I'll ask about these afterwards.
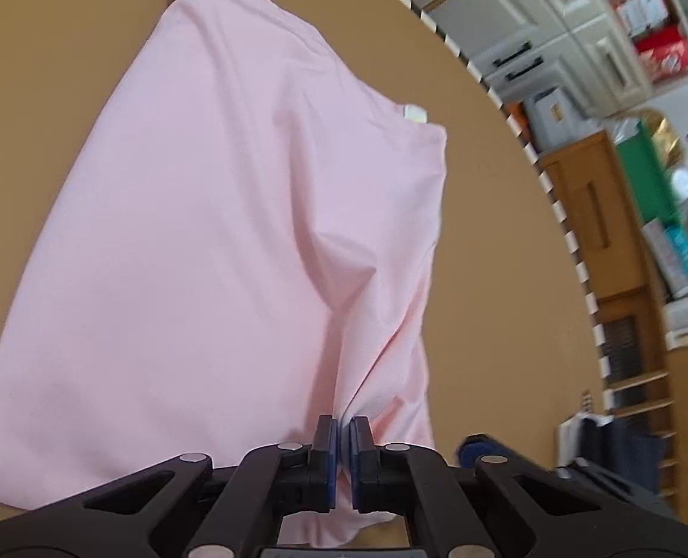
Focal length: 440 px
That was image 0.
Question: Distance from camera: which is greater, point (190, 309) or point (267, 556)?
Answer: point (190, 309)

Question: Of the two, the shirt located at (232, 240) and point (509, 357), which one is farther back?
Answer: point (509, 357)

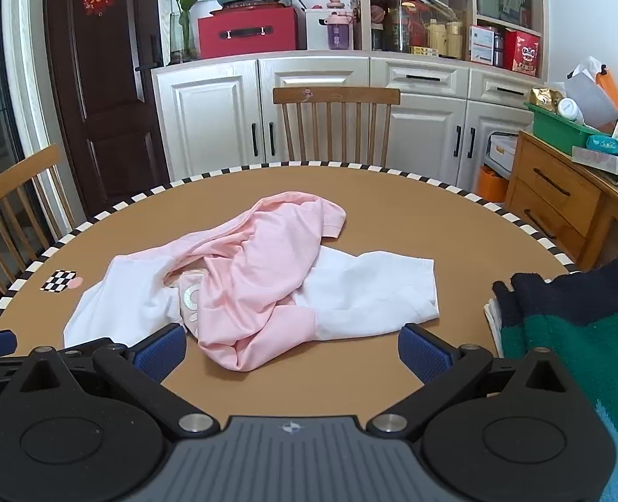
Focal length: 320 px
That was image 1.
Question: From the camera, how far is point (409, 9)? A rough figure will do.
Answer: 101 cm

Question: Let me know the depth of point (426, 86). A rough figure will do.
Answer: 111 cm

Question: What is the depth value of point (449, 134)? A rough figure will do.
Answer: 121 cm

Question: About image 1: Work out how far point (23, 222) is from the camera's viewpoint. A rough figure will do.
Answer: 151 cm

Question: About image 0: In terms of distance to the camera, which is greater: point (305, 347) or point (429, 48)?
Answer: point (429, 48)

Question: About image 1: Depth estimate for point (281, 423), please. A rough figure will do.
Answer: 6 cm

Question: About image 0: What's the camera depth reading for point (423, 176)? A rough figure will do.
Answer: 30 cm

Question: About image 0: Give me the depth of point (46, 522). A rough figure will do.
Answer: 6 cm

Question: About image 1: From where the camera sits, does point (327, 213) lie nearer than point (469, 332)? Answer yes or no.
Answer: no

